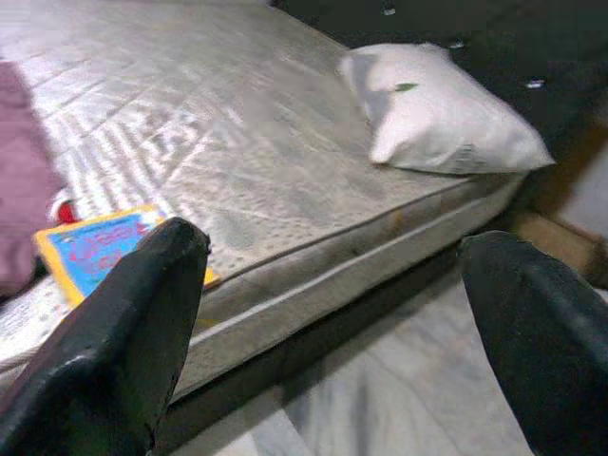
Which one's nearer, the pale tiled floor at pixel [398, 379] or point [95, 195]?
point [95, 195]

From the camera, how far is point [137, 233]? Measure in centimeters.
55.0 cm

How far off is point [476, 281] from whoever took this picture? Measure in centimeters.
9.4 cm

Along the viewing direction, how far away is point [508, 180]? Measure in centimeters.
99.8 cm

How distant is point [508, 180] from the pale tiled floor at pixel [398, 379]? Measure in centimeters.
57.1 cm

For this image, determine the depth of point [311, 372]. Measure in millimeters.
899 mm

